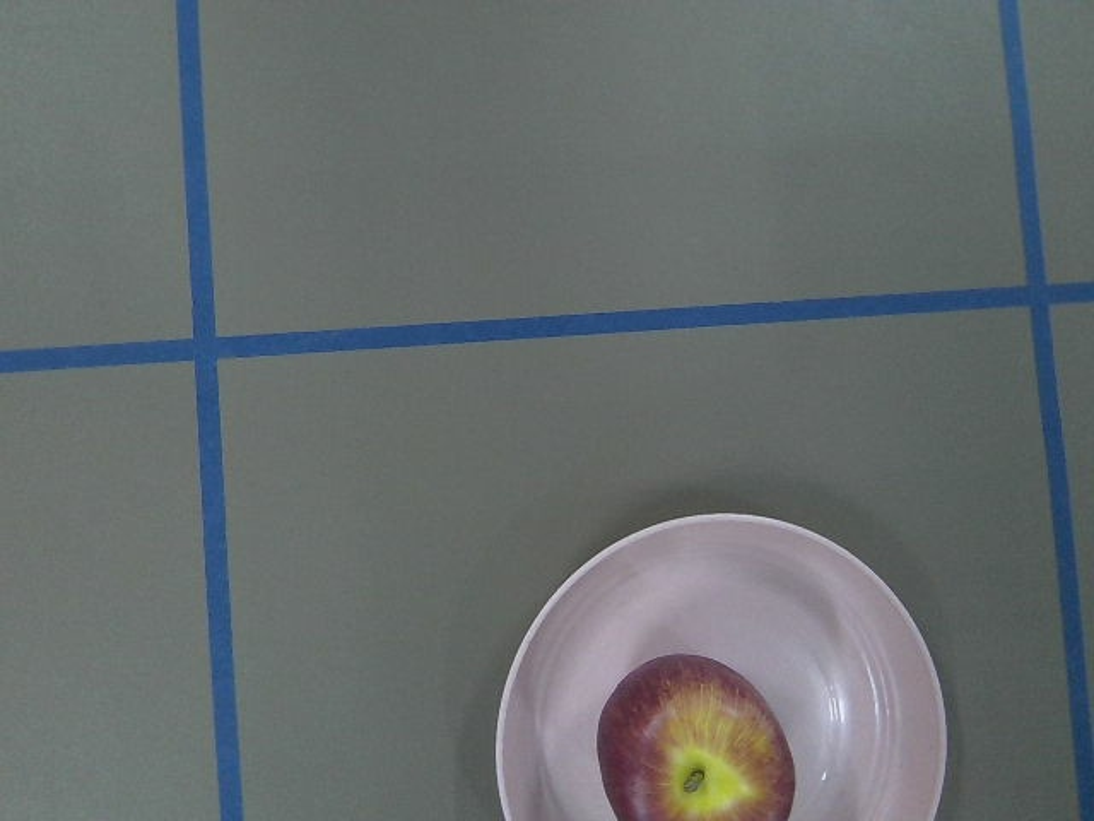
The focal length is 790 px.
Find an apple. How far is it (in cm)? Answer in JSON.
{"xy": [693, 748], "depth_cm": 30.2}
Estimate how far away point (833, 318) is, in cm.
38.8
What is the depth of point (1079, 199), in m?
0.398
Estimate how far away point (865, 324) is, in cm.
38.9
